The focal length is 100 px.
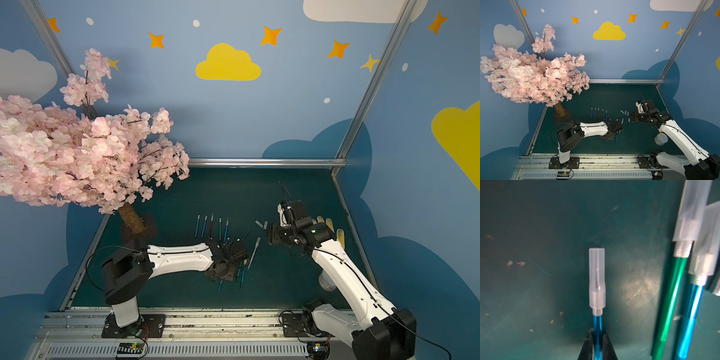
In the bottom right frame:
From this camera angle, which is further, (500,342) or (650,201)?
(500,342)

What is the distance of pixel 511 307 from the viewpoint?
3.33 inches

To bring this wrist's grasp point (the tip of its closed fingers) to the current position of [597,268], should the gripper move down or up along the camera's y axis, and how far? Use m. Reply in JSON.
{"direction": "up", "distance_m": 0.057}

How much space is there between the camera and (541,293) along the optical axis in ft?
0.267

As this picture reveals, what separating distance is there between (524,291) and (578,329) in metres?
0.056

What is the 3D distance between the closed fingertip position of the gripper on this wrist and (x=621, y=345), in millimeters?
26

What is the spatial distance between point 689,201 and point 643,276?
5.0cm

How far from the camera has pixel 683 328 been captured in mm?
83

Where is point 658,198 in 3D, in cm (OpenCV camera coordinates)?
(3.6, -4.1, 6.6)

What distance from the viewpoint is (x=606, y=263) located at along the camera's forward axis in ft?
0.247

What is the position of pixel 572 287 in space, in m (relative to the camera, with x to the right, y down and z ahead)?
(-0.022, 0.014, 0.080)

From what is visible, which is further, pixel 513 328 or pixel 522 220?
pixel 513 328

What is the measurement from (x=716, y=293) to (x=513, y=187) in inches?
6.19

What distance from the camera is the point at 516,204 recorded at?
0.218ft

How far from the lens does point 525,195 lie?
0.215ft

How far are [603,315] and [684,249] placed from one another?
0.242ft

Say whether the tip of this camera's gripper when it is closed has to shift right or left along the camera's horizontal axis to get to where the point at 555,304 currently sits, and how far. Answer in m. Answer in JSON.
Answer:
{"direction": "left", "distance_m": 0.036}

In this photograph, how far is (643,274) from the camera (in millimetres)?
77

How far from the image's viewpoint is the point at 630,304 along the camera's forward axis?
0.083 meters

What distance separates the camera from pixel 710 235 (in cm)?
6.9

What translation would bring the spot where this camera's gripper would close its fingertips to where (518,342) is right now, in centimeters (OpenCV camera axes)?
(-7.9, 1.2, 0.2)

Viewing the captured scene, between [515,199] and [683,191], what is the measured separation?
10.5 cm

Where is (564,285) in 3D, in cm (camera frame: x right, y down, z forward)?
(-2.9, 1.2, 7.9)

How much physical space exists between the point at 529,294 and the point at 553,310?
0.078 feet
